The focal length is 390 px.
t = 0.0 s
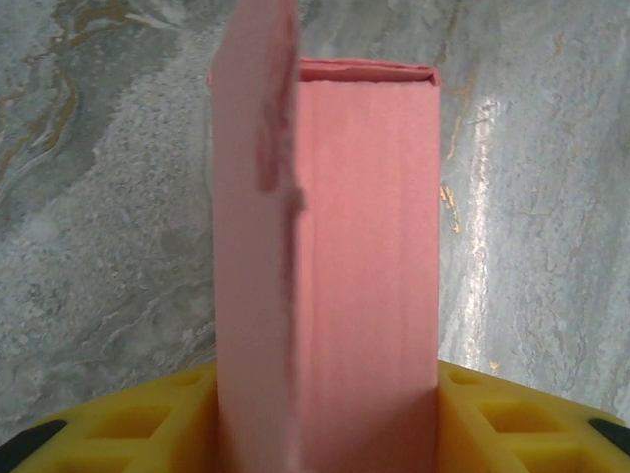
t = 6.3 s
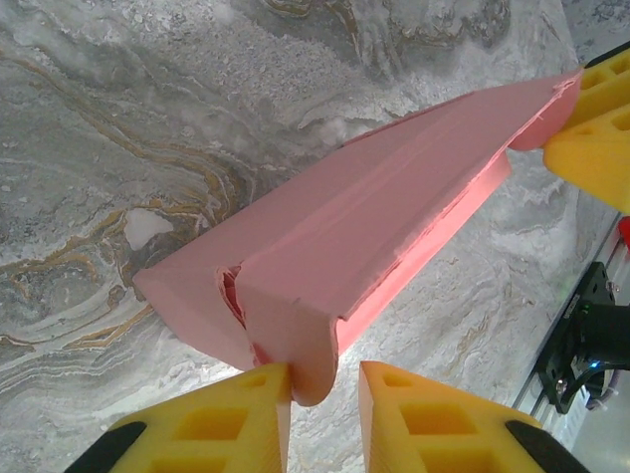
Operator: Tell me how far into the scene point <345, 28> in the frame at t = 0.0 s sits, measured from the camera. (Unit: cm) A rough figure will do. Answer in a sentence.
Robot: The distance between the lens and point <345, 28> in the frame at t = 0.0 s is 17 cm.
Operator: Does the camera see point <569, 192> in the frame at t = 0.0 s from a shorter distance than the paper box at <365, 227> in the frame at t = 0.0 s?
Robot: no
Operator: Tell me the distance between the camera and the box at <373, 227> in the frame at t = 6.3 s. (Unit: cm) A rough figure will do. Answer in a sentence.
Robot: The camera is separated from the box at <373, 227> in the frame at t = 6.3 s by 10 cm.
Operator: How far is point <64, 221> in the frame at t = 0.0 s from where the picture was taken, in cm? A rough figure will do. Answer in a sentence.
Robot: The range from the camera to point <64, 221> in the frame at t = 0.0 s is 17 cm.
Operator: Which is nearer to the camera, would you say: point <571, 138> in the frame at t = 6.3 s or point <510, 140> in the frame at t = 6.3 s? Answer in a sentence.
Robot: Out of point <571, 138> in the frame at t = 6.3 s and point <510, 140> in the frame at t = 6.3 s, closest to the camera is point <510, 140> in the frame at t = 6.3 s.
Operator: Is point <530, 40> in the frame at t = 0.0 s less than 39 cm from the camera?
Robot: yes
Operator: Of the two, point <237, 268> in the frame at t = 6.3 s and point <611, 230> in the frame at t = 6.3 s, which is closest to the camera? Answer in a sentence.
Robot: From the camera's viewpoint, the closer of point <237, 268> in the frame at t = 6.3 s and point <611, 230> in the frame at t = 6.3 s is point <237, 268> in the frame at t = 6.3 s.
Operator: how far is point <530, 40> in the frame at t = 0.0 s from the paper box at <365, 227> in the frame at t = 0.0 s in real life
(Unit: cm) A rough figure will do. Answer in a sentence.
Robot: Between the paper box at <365, 227> in the frame at t = 0.0 s and point <530, 40> in the frame at t = 0.0 s, the distance is 17 cm.
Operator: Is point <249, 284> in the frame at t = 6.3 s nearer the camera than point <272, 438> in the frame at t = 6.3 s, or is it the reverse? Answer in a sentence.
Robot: Between point <249, 284> in the frame at t = 6.3 s and point <272, 438> in the frame at t = 6.3 s, the lens is nearest to point <272, 438> in the frame at t = 6.3 s.
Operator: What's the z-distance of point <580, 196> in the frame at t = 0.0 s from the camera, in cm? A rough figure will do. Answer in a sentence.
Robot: From where the picture was taken, point <580, 196> in the frame at t = 0.0 s is about 18 cm away.
